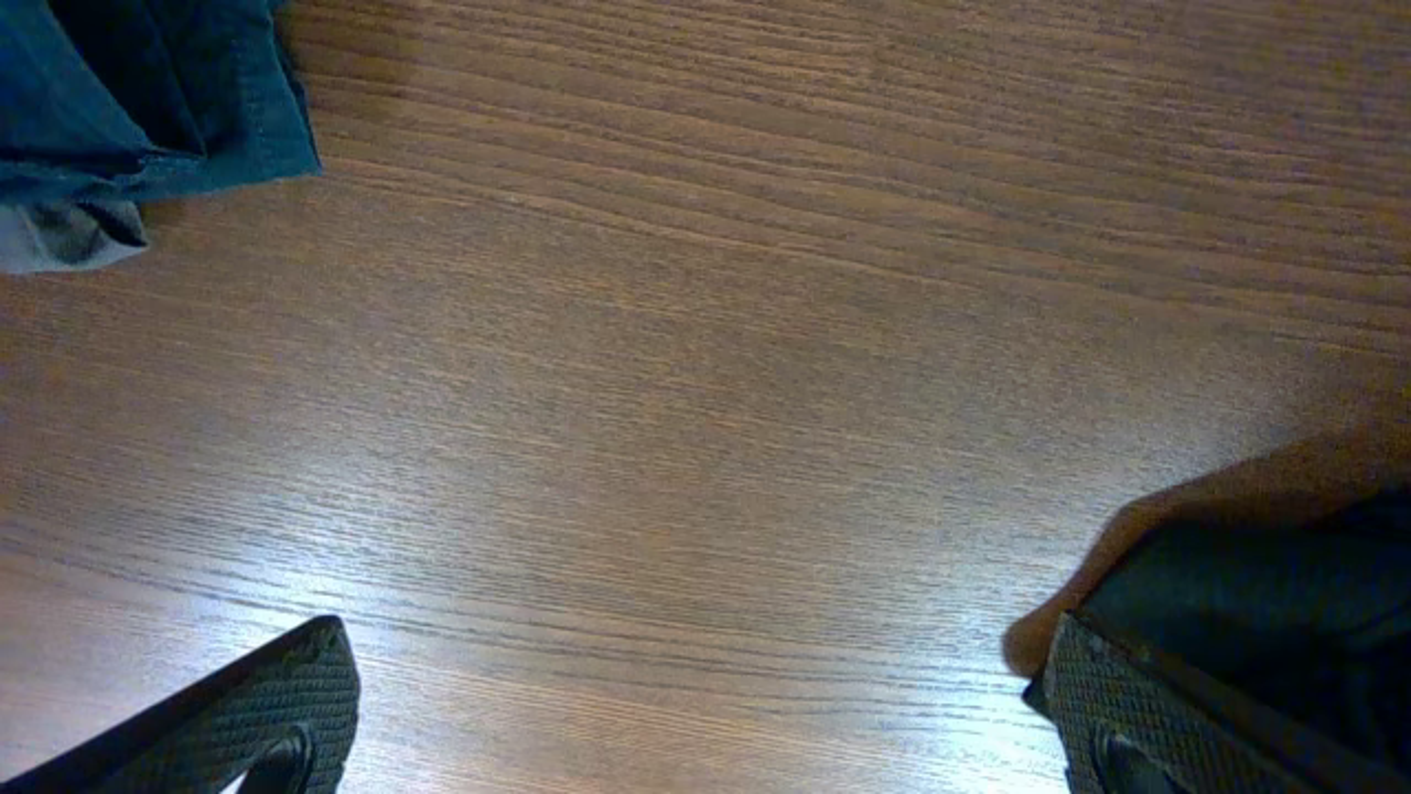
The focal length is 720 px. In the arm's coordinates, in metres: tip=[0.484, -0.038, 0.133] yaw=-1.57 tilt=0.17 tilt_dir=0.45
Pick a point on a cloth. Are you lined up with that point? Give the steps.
Cloth: at (60, 234)
Where the gripper would land: (736, 372)
Gap right in the picture ≈ -0.199 m
Gap up in the picture ≈ 0.041 m
Picture right, in the arm's axes = (cos(yaw), sin(yaw)) = (cos(-1.57), sin(-1.57)) = (0.001, -1.000)
Picture up, in the arm's axes = (-sin(yaw), cos(yaw)) = (1.000, 0.001)
Move = gap right × picture right + gap up × picture up = -0.199 × (0.001, -1.000) + 0.041 × (1.000, 0.001) = (0.041, 0.199) m
Goal = tip + move = (0.484, -0.038) + (0.041, 0.199) = (0.525, 0.161) m
Length of the move = √(0.041² + 0.199²) = 0.203 m
Lined up (within 0.02 m)? 0.203 ≥ 0.02, so no
